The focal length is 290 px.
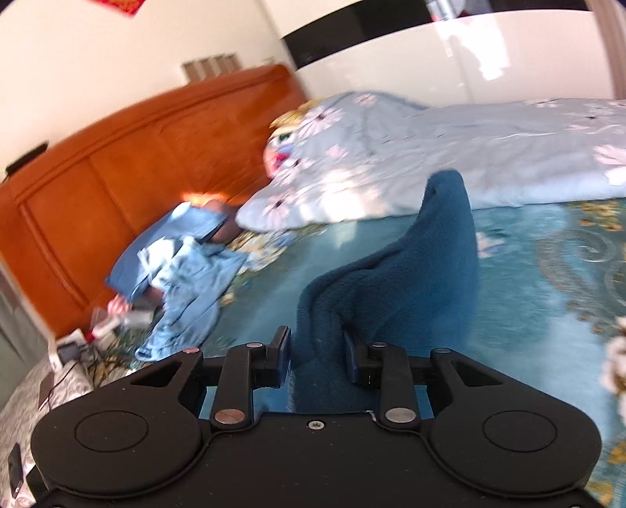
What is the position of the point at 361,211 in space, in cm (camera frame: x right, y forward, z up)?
(10.1, 67.6, 11.7)

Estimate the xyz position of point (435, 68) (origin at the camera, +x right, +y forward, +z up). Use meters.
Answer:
(0.695, 1.363, 1.146)

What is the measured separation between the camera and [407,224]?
0.597 meters

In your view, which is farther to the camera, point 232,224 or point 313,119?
point 313,119

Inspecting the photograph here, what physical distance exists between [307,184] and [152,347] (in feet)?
2.015

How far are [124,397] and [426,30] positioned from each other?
6.349ft

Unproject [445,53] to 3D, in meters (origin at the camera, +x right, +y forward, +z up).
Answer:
(0.742, 1.269, 1.217)

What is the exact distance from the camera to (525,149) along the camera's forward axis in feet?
1.768

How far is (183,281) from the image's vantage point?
26.88 inches

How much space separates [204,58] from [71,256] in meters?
1.185

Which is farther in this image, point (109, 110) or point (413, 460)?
point (109, 110)

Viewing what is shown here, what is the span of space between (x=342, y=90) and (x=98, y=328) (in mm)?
1895

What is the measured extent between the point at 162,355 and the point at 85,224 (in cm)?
53.8

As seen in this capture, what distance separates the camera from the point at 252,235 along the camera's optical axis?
896 mm

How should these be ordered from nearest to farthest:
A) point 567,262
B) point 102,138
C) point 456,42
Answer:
point 567,262 < point 102,138 < point 456,42

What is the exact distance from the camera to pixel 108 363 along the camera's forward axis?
55.9 cm

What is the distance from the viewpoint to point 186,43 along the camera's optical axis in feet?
3.517

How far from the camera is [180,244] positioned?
0.745 m

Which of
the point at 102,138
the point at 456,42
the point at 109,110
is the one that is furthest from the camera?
the point at 456,42

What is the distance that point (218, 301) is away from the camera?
640mm

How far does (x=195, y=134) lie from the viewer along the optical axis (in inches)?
39.77

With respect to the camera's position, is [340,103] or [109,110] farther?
[340,103]

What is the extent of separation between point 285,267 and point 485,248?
42.0 centimetres
